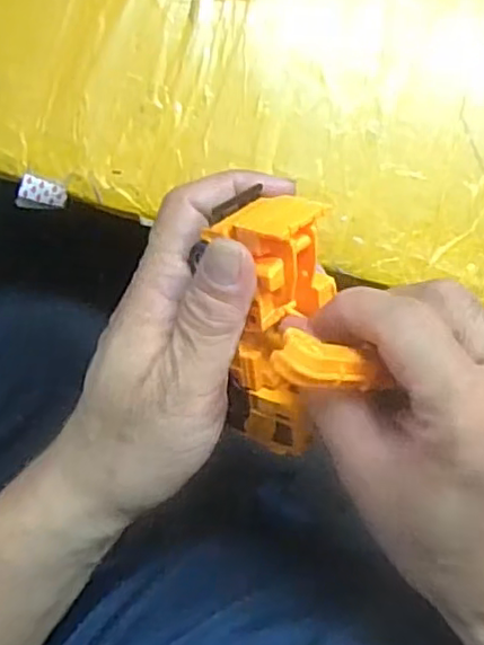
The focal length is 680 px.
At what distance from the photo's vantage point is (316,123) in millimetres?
352

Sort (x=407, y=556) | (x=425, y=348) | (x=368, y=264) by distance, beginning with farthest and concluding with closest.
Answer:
(x=368, y=264) > (x=407, y=556) > (x=425, y=348)

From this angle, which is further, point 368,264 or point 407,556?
point 368,264

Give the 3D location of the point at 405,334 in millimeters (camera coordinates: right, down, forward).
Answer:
(53, 3, 221)

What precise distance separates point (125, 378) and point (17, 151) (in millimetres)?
155

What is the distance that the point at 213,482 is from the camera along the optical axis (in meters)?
0.41

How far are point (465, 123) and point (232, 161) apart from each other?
12.9 centimetres

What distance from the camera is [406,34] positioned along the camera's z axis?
35.0 centimetres

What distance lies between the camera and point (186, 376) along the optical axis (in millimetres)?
248

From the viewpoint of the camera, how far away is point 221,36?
0.34m

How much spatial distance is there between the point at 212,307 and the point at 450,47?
0.22 meters

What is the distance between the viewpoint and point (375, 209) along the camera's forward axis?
0.36m

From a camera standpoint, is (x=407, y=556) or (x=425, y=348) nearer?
(x=425, y=348)

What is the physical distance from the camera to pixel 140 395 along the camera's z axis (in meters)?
0.25

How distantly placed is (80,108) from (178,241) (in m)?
0.12

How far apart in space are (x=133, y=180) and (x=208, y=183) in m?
0.09

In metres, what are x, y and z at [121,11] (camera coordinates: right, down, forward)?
(-0.064, -0.163, 0.340)

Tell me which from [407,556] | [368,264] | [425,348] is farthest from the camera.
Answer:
[368,264]

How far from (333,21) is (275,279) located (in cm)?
18.0

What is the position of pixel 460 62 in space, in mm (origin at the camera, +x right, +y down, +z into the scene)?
(120, -142, 353)

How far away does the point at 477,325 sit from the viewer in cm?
23.1

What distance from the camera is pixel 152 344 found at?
0.25 m
